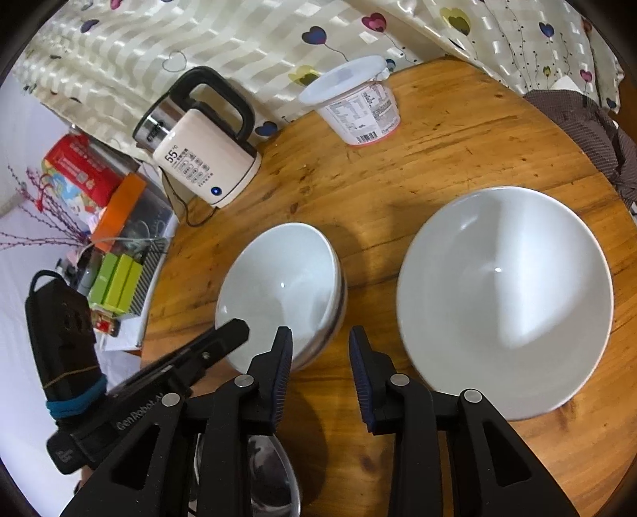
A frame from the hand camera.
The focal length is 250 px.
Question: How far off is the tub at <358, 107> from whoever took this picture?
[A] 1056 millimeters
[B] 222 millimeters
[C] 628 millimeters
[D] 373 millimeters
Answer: B

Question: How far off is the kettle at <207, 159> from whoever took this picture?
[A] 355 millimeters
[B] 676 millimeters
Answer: A

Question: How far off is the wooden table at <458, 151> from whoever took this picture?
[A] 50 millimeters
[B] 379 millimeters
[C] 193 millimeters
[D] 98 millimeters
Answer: C

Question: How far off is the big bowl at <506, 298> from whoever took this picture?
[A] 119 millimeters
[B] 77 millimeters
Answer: A

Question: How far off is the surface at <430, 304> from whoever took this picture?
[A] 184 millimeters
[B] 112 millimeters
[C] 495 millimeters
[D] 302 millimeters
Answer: B

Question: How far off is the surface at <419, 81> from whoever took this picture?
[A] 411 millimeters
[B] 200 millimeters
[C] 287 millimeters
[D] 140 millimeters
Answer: C

